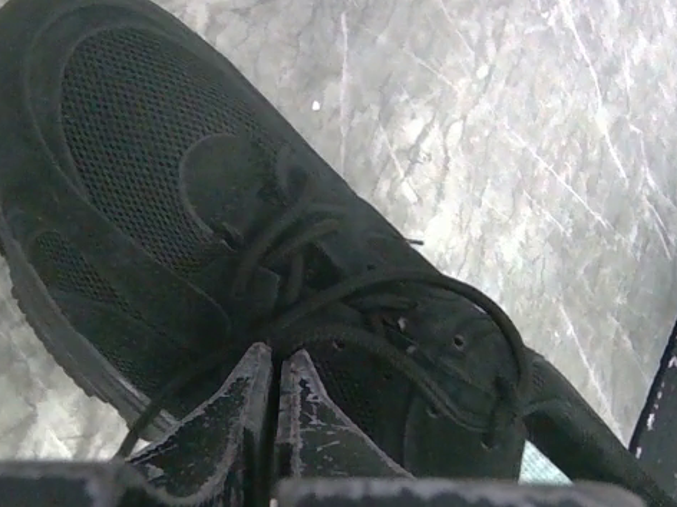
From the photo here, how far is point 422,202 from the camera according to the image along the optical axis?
28.8cm

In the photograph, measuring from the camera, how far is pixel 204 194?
6.34 inches

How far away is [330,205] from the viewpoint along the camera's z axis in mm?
176

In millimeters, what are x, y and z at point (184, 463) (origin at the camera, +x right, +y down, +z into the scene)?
(-20, 27, 77)

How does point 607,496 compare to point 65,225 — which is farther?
point 65,225

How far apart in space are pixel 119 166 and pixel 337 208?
0.060 meters

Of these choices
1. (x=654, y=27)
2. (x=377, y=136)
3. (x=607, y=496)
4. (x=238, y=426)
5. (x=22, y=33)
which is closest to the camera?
(x=607, y=496)

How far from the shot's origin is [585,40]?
363mm

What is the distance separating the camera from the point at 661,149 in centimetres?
38.9

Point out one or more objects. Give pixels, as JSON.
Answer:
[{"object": "lace", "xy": [498, 317]}]

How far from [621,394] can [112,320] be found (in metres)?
0.289

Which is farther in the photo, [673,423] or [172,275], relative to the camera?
[673,423]

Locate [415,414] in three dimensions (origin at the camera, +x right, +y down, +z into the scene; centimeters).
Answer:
(1.9, 4.1, 15.6)

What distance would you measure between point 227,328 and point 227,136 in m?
0.052

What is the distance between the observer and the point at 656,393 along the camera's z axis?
363mm

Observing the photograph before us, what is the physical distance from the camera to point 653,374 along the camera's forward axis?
360mm

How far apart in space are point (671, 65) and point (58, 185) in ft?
1.280

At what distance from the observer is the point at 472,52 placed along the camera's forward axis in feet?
1.037
